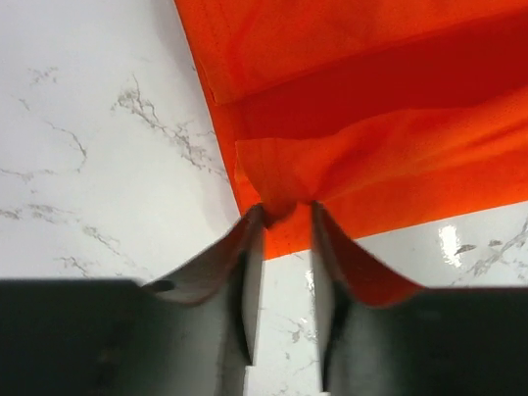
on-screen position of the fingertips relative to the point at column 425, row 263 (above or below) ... above
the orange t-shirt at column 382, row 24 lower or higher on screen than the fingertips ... higher
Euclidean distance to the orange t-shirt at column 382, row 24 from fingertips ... 95 millimeters
